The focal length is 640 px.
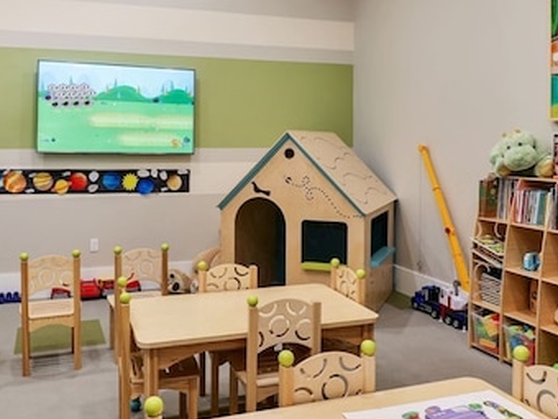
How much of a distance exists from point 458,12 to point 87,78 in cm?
315

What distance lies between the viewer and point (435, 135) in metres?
5.24

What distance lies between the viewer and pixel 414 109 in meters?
5.55

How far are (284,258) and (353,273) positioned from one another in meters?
2.55

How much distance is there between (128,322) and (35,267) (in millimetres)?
1326

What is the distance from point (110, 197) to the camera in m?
5.87

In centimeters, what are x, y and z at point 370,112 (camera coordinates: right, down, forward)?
(90, -95, 633)

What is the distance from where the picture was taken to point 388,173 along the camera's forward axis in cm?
604

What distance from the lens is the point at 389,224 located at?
19.1 ft

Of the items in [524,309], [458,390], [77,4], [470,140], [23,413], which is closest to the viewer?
[458,390]

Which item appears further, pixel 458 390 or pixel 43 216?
pixel 43 216

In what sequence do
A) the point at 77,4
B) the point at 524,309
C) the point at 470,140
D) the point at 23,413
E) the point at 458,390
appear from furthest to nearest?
1. the point at 77,4
2. the point at 470,140
3. the point at 524,309
4. the point at 23,413
5. the point at 458,390

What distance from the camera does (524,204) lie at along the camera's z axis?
3.87 metres

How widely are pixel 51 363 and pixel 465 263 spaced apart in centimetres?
304

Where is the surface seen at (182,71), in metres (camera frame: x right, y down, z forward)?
(-0.88, -1.26, 5.99)

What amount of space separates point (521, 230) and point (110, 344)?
9.23 ft

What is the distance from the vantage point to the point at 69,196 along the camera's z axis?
226 inches

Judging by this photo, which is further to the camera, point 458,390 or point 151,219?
point 151,219

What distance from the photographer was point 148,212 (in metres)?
5.99

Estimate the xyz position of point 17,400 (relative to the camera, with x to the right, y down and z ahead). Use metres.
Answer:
(-1.42, 1.04, 3.49)

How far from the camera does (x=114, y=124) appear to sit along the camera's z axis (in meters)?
5.79

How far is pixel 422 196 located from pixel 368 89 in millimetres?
1428

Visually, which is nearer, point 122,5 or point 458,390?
point 458,390
